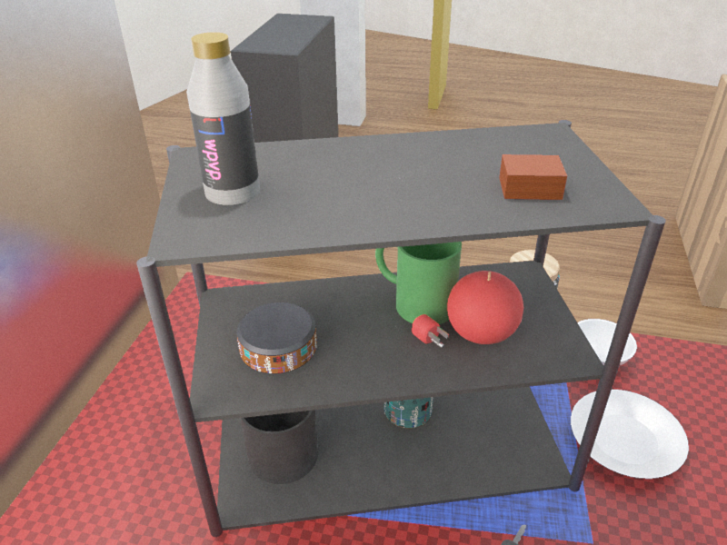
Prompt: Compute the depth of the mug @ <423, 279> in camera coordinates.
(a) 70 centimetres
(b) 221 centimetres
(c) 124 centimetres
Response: (a)

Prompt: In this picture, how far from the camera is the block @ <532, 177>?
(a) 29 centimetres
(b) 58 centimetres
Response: (b)

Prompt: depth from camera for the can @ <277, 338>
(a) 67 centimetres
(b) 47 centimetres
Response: (a)

